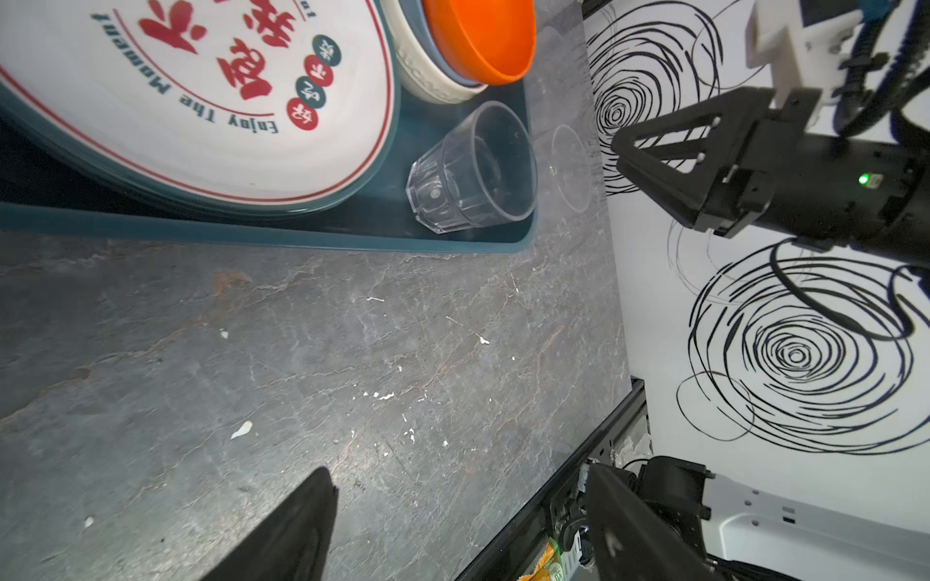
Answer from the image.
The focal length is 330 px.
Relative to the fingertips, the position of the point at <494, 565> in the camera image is lower.
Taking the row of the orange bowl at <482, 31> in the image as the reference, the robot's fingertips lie below it.
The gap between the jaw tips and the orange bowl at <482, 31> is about 31.4cm.
